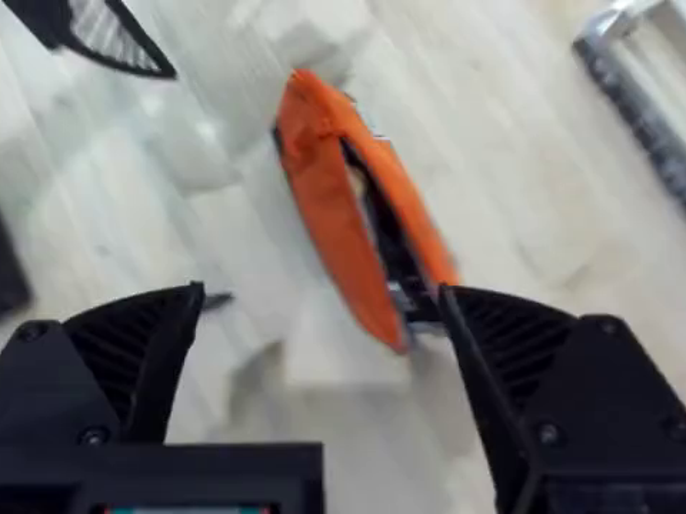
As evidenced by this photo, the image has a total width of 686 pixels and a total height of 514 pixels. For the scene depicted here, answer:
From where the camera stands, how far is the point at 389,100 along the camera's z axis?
0.474 meters

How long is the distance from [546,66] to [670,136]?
12.0 centimetres

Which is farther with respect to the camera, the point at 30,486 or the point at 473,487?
the point at 473,487

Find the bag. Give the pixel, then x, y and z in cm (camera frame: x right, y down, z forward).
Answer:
(352,214), at (0.6, -3.0, 36.6)

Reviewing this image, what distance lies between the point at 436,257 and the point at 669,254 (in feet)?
0.711

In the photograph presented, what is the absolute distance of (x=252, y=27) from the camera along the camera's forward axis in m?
0.484

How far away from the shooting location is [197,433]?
1.370 feet

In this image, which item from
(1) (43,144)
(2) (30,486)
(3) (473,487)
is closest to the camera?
(2) (30,486)

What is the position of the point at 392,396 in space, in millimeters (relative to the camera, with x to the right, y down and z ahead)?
(40, 113, 429)

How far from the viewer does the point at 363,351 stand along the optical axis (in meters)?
0.434

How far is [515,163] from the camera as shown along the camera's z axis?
467 mm

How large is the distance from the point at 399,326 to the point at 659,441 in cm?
28.0

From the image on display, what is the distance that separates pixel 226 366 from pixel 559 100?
0.374 m

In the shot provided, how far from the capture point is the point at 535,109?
0.476 m

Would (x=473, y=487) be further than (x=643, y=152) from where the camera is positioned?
No

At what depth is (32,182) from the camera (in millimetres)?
451

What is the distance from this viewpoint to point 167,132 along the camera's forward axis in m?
0.464

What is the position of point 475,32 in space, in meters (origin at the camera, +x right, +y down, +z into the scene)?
(0.122, -0.209, 0.488)
